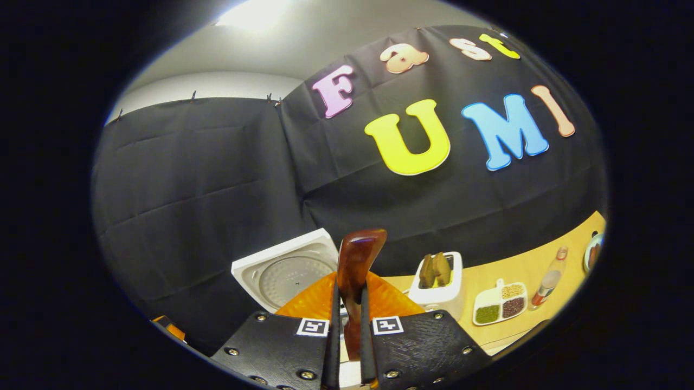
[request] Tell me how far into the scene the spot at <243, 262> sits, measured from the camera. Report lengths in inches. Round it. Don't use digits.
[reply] Eleven inches
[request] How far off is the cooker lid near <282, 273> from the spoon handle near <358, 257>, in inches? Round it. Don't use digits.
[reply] Twelve inches
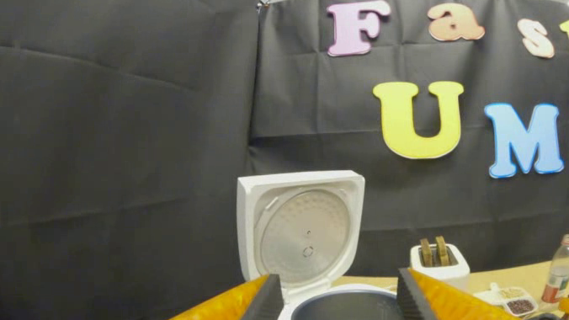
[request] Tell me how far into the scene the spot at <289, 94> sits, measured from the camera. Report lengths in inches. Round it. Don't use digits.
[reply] Forty-four inches
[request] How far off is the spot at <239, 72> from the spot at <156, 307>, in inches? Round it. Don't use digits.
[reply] Forty-two inches
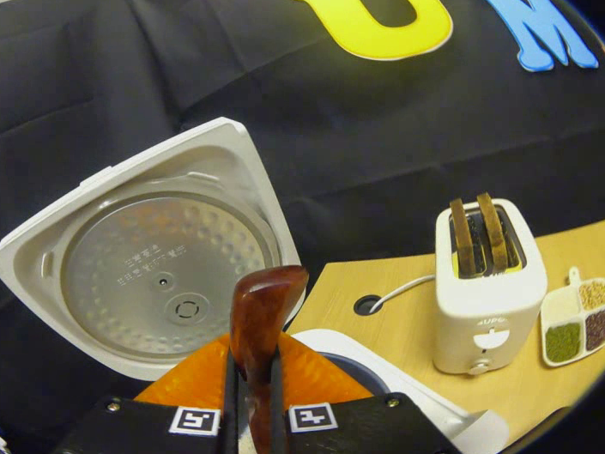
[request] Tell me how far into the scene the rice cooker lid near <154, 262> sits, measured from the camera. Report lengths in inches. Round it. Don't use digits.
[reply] Eight inches
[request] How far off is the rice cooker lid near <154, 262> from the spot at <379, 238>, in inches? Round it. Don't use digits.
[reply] Twenty-five inches
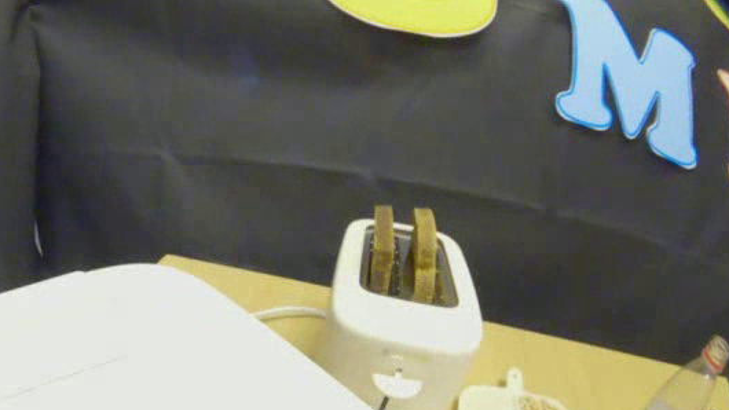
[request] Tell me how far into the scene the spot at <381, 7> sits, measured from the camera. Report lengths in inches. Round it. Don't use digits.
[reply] Twenty-six inches
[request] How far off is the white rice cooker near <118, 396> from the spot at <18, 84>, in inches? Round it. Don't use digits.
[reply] Thirty-one inches
